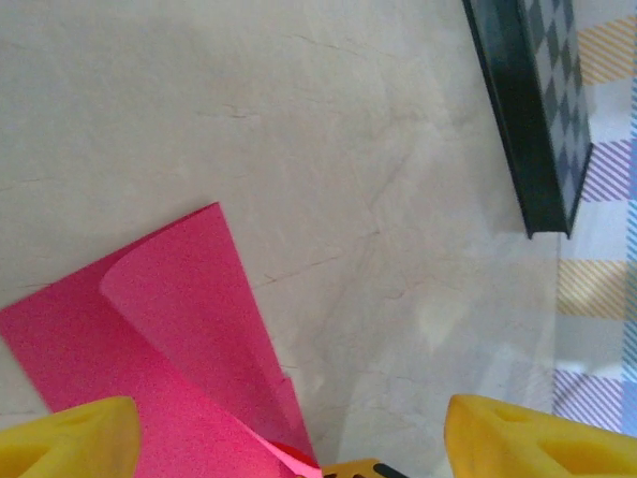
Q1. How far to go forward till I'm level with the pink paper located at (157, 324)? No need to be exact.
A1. 7 centimetres forward.

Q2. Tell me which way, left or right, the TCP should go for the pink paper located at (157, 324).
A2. Left, judging by the image.

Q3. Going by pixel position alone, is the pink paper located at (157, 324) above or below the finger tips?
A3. In the image, the pink paper located at (157, 324) is above the finger tips.

